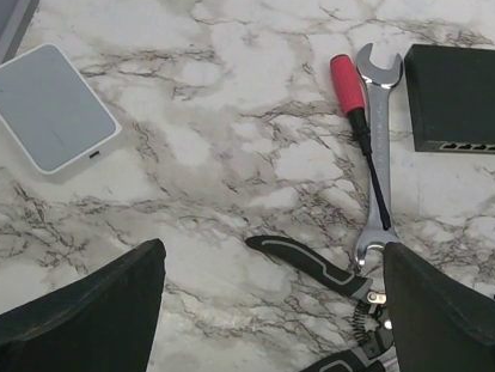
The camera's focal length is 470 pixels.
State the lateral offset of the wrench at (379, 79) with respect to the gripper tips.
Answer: Roughly 8.7 cm right.
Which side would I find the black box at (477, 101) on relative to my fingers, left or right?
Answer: The answer is right.
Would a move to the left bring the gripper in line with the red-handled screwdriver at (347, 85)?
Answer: No
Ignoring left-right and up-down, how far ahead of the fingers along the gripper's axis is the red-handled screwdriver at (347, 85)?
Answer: 26.3 cm in the pointing direction.
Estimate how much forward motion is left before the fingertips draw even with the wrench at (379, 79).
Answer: 28.1 cm more.
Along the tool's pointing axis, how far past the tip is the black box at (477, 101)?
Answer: Roughly 25.5 cm.
